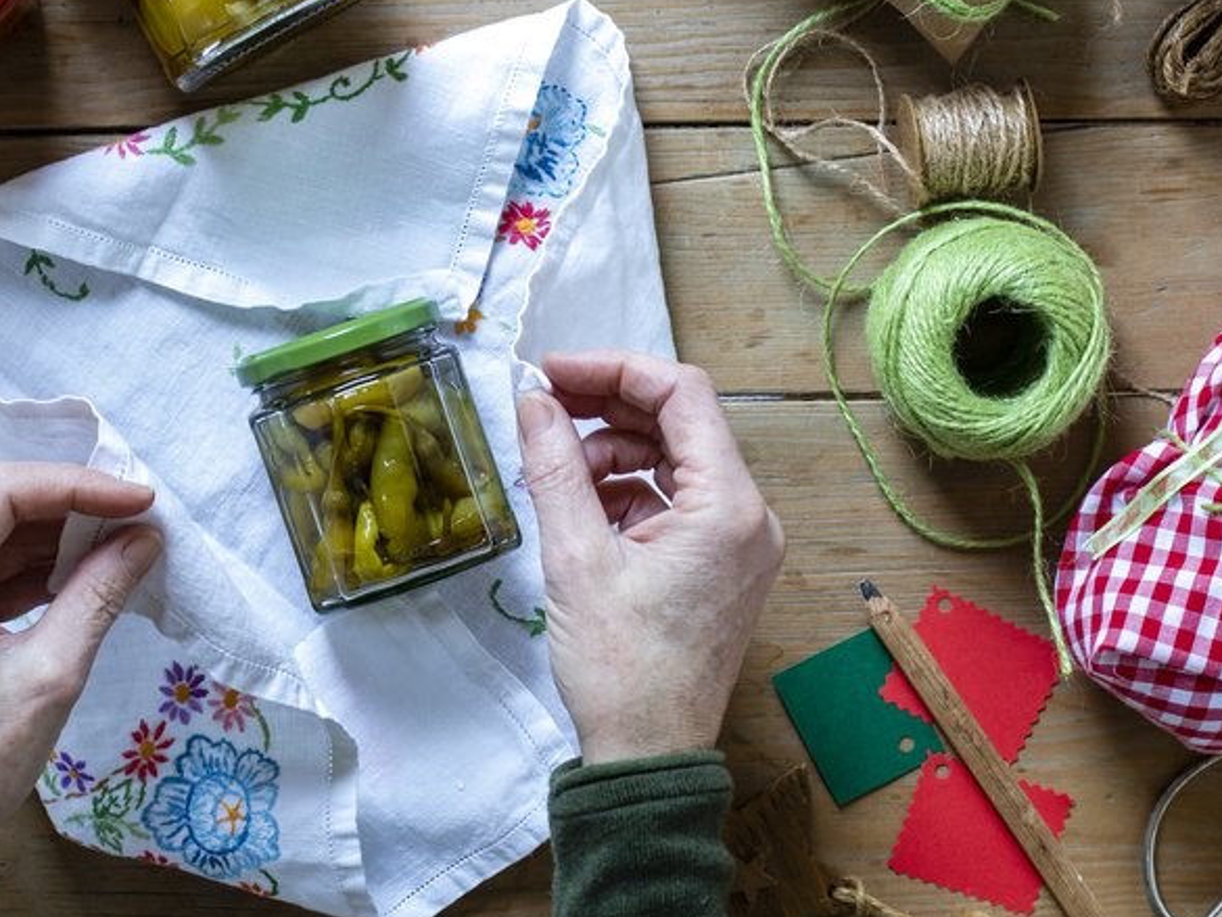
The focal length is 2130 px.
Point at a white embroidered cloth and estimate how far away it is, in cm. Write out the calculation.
Pixel: (166, 410)
Edges: (251, 888), (314, 86)
Apparent size = sqrt((314 - 251)^2 + (888 - 86)^2) = 804 px
Actual size: about 26.3 cm
Distance from the camera = focal length * actual size / apparent size = 2130 * 26.3 / 804 = 69.7 cm
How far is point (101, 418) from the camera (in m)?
0.680
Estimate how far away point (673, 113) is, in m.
0.716
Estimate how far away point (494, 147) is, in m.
0.696
